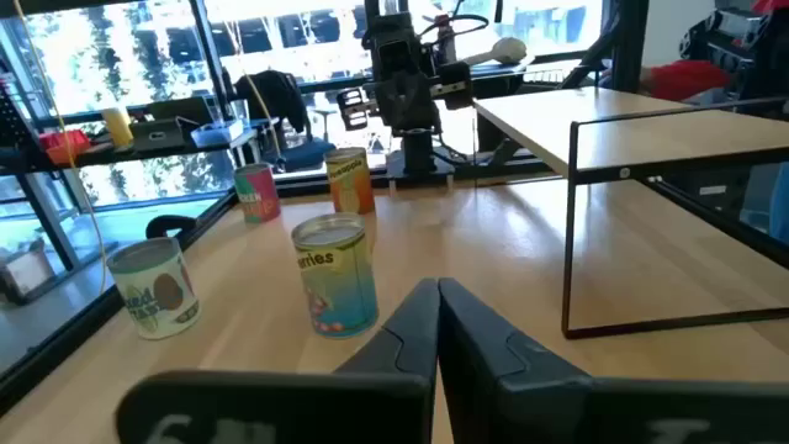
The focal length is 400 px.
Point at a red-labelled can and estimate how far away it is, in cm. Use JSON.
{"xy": [255, 189], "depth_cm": 65.5}
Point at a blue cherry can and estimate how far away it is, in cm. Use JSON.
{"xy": [329, 241], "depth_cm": 33.9}
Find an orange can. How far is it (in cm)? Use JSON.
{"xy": [347, 160], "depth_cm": 61.0}
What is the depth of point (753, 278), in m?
0.382
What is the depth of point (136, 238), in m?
3.117
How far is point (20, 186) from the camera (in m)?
2.665
